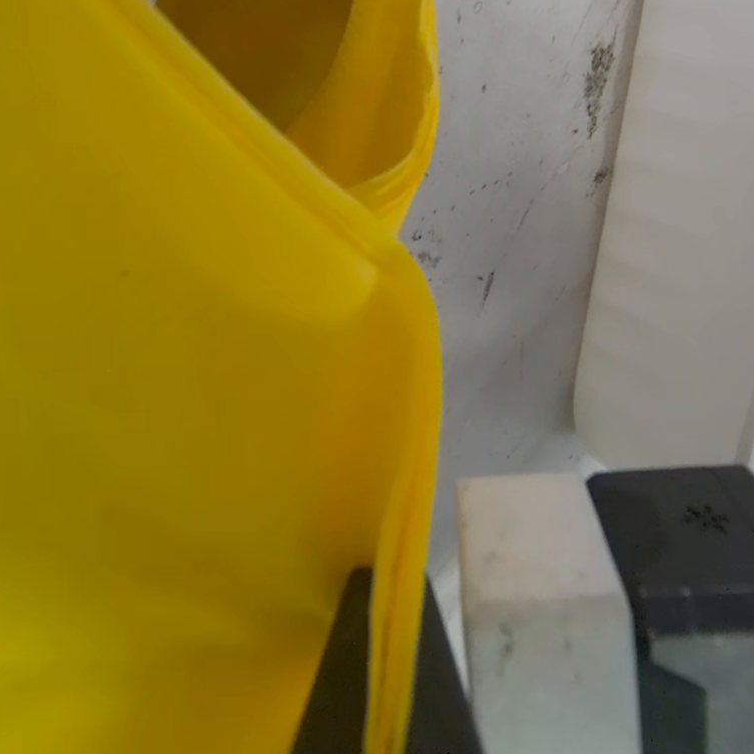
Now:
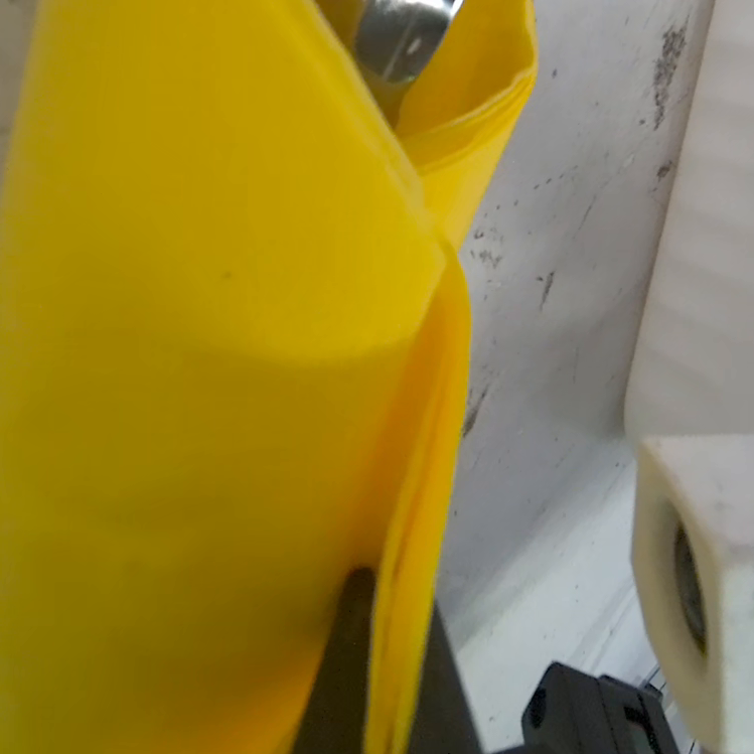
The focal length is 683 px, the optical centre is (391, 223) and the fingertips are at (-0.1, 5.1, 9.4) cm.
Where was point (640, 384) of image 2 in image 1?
[586, 376]
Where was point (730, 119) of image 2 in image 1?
[657, 128]
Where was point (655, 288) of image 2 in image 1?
[597, 286]
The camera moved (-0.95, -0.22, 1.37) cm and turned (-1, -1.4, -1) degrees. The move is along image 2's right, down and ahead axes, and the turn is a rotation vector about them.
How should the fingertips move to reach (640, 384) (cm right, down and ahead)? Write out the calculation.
Same point in image 1: (586, 376)
Lens distortion: small
Without the rotation = (586, 376) rotated by (1, 1.4, 1) degrees = (601, 368)
Parallax in x = 601 − 640 = -39 px
Pixels from centre = 601 − 391 = 210 px
Depth = (focal length × move right − pixels from centre × move ahead) / parallax = (683 × (-0.95) − 210 × 1.37) / (-39) = (-648.85 − 287.7) / (-39) = -936.55 / (-39) = 24.0 cm
Right of the camera ≈ 8.8 cm
Down from the camera ≈ 5.3 cm
From the fingertips = (right, down, depth) − fingertips = (8.8, 5.3, 24.0) − (-0.1, 5.1, 9.4) = (8.9, 0.2, 14.6) cm
If I closed now, would that point be between the fingertips? no
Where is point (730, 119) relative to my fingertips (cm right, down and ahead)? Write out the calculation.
Same point in image 1: (657, 128)
Lens distortion: small
Without the rotation = (657, 128) rotated by (1, 1.4, 1) degrees = (679, 120)
Parallax in x = 679 − 730 = -51 px
Pixels from centre = 679 − 391 = 288 px
Depth = (focal length × move right − pixels from centre × move ahead) / parallax = (683 × (-0.95) − 288 × 1.37) / (-51) = (-648.85 − 394.56) / (-51) = -1043.41 / (-51) = 20.5 cm
Right of the camera ≈ 10.2 cm
Down from the camera ≈ -2.9 cm
From the fingertips = (right, down, depth) − fingertips = (10.2, -2.9, 20.5) − (-0.1, 5.1, 9.4) = (10.3, -8.0, 11.1) cm
If I closed now, would that point be between the fingertips? no
